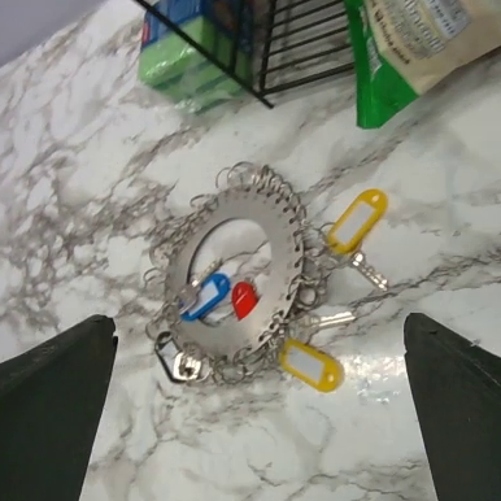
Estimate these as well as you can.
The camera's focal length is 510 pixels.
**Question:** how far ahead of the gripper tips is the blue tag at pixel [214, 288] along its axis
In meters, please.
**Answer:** Projected onto the approach axis, the distance from the fingertips to the blue tag at pixel [214, 288] comes to 0.15 meters.

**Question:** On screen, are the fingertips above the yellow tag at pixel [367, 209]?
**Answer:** No.

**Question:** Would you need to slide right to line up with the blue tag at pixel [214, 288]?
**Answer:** No.

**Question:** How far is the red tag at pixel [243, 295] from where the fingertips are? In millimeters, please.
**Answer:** The straight-line distance between the gripper tips and the red tag at pixel [243, 295] is 226 millimeters.

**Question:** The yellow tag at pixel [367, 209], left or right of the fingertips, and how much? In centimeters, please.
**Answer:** The arm's lateral step to align the jaws with the yellow tag at pixel [367, 209] is 7 centimeters right.

